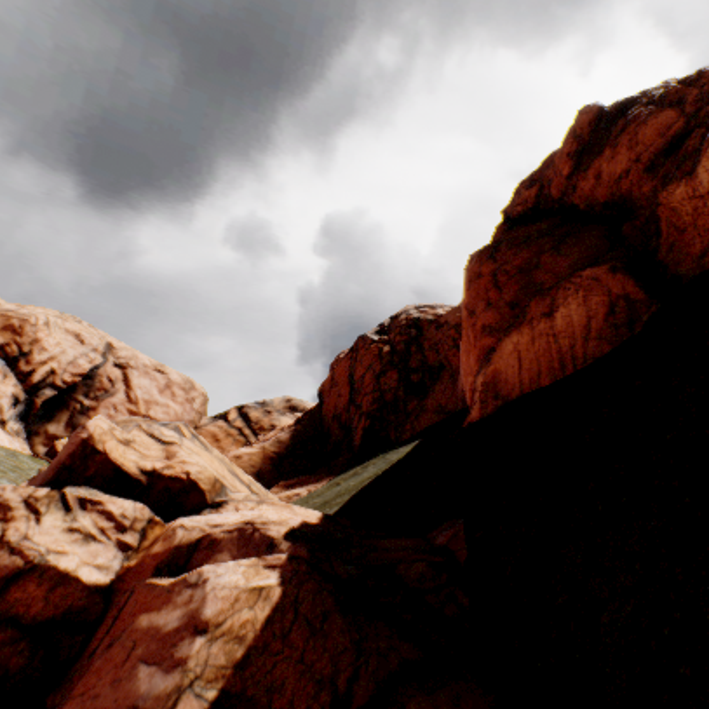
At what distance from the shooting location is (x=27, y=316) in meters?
54.4

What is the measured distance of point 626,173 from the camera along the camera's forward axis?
16.8 m

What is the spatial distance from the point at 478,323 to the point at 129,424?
14229mm

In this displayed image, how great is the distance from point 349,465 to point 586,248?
20497 mm

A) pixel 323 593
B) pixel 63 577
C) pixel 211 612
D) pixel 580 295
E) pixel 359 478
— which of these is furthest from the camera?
pixel 359 478

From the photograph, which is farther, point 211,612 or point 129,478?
point 129,478

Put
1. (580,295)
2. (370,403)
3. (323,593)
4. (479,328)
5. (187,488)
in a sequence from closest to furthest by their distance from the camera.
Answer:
1. (323,593)
2. (580,295)
3. (187,488)
4. (479,328)
5. (370,403)

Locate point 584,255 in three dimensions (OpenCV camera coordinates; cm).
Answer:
(719, -319, 1803)

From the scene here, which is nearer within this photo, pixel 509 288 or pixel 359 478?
pixel 509 288

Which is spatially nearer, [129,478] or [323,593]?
[323,593]

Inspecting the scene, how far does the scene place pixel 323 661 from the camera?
895cm

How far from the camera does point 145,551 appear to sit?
14.1 m

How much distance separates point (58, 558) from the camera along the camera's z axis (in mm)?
13179

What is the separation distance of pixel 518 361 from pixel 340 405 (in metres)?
24.3

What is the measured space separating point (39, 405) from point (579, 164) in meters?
53.1

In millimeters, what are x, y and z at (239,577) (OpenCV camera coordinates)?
(-2138, 4052, 10338)

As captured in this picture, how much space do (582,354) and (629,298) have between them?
195 centimetres

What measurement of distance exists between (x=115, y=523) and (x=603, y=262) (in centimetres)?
1567

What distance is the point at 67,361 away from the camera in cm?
5630

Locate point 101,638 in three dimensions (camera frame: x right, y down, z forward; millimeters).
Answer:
(-5285, 5876, 11610)

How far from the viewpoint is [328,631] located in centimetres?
937

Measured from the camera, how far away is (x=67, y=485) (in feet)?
53.1

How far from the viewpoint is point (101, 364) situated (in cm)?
6070
